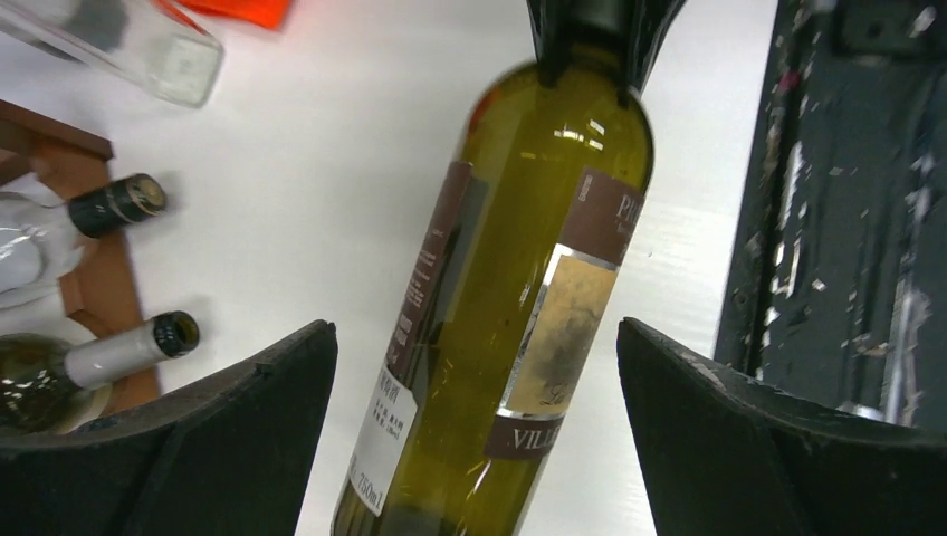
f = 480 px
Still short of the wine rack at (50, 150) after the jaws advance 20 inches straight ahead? no
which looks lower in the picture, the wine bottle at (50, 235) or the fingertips In the picture, the fingertips appear lower than the wine bottle at (50, 235).
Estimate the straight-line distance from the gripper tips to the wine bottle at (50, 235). The distance from the fingertips to the wine bottle at (50, 235) is 12.4 inches.
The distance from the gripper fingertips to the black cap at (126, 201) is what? The distance separating the black cap at (126, 201) from the fingertips is 10.8 inches.
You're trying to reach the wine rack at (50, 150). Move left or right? In the photo, the wine rack at (50, 150) is found to the left of the gripper.
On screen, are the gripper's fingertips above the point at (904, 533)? Yes.
